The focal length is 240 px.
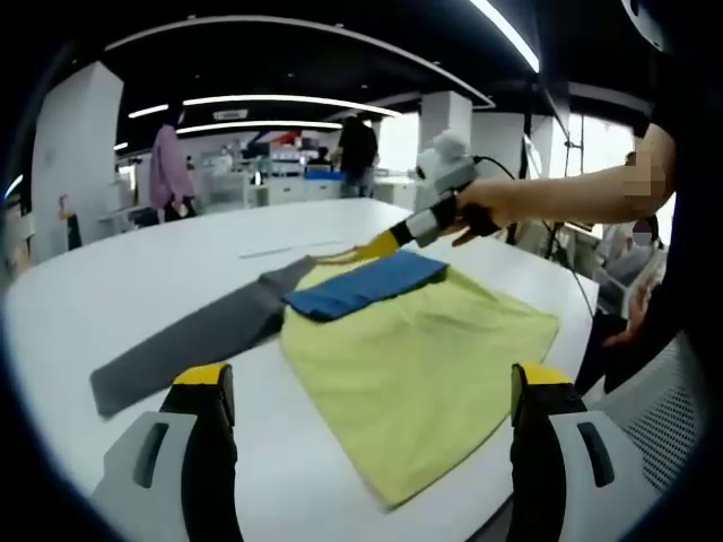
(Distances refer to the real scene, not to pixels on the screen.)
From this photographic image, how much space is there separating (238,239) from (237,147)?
6265mm

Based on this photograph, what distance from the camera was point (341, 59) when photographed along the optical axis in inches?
107.80

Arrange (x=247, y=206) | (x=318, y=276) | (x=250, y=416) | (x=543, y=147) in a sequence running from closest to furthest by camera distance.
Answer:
1. (x=250, y=416)
2. (x=318, y=276)
3. (x=247, y=206)
4. (x=543, y=147)

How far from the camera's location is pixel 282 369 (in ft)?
0.718

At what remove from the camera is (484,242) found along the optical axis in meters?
0.694

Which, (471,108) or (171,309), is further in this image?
(471,108)

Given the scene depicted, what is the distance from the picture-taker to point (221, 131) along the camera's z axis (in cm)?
470.6

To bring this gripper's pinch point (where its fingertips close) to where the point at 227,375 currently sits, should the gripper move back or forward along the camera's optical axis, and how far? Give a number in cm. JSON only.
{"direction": "back", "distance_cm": 3.6}

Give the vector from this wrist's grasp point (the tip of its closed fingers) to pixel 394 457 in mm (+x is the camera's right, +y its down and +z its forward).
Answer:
(20, 99, 16)

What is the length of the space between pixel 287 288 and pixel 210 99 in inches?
204.41

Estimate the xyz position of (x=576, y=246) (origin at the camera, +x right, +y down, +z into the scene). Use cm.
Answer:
(167.6, -14.4, 142.3)

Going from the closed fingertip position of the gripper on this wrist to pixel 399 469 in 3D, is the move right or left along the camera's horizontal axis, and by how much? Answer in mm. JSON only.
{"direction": "right", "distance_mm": 23}

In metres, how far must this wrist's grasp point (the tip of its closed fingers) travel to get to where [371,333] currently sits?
0.158

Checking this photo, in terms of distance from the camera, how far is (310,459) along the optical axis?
0.440 feet

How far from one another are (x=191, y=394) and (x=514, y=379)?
5.50 inches

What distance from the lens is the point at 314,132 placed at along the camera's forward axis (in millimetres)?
5664

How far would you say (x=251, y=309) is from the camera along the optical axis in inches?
11.95

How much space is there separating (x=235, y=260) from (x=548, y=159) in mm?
5309

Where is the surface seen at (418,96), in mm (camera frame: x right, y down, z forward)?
(1015, -3639, 4205)

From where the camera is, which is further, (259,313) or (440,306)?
(440,306)

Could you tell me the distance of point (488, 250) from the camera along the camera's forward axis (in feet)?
2.057

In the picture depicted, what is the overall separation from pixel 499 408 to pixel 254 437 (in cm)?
22.5

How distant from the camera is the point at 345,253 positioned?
0.511 meters

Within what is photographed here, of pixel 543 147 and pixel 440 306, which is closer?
pixel 440 306

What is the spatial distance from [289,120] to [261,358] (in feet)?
22.194

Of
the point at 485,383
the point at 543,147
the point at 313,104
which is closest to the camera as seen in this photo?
the point at 485,383

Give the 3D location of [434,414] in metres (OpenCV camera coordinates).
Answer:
(0.056, 0.134, 0.178)
